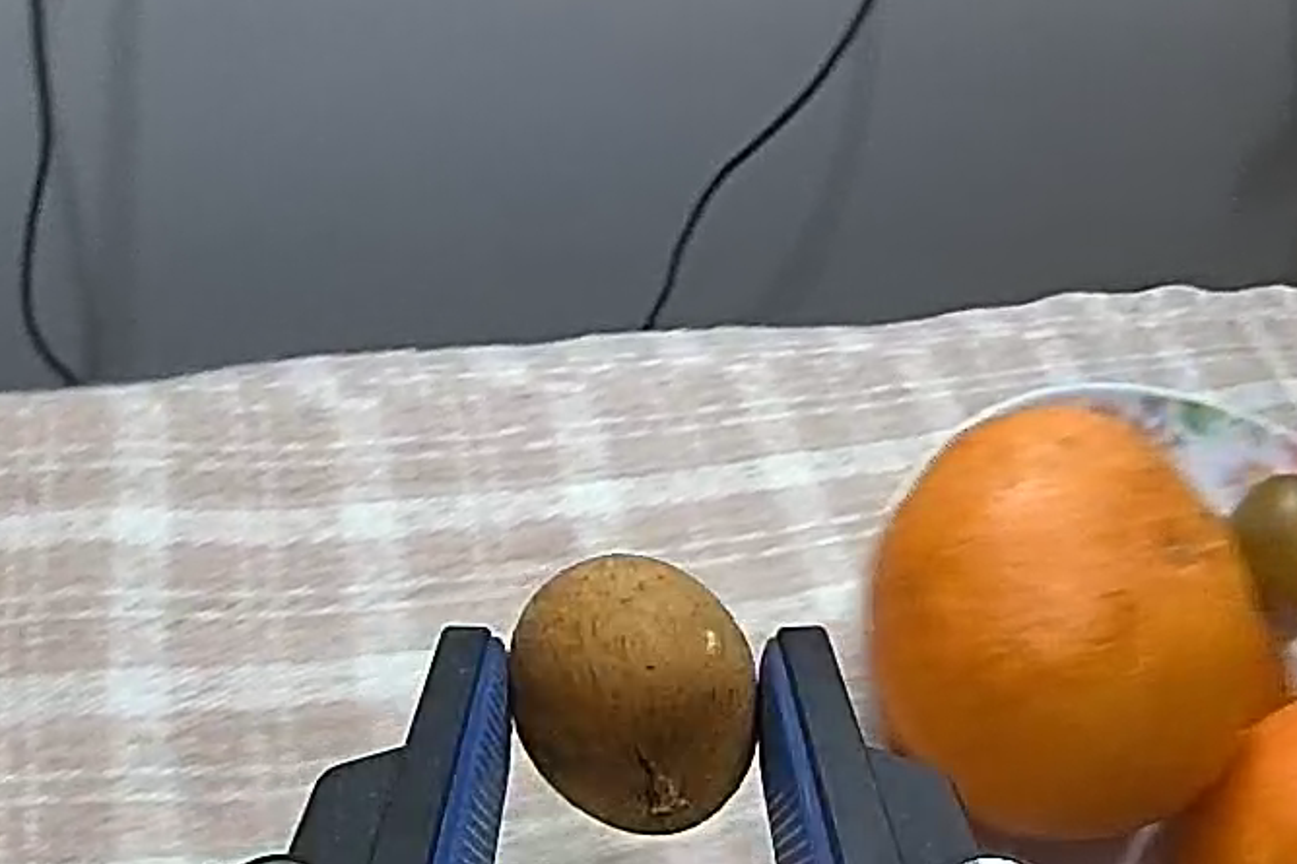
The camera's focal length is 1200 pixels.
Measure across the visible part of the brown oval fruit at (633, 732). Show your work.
Physical size ~ 3.0 cm
Opposite edges: (633, 554), (633, 835)
Size in the image = 835 - 554 = 281 px
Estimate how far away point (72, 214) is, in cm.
39.9
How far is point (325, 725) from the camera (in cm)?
20.8
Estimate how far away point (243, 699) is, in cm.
20.8
